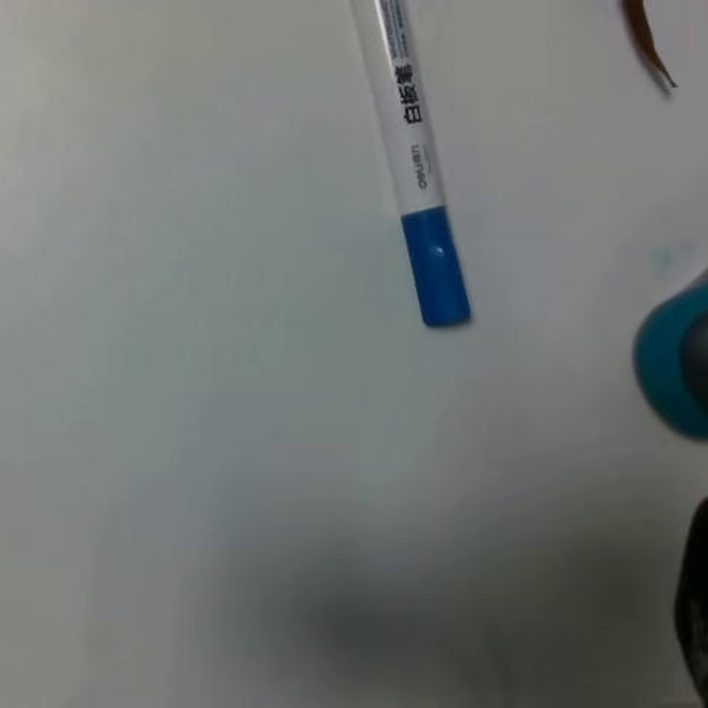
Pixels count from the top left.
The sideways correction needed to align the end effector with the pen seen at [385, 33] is 0.034 meters to the right.
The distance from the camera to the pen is 0.286 meters.
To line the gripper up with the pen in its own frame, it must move 0.059 meters up.
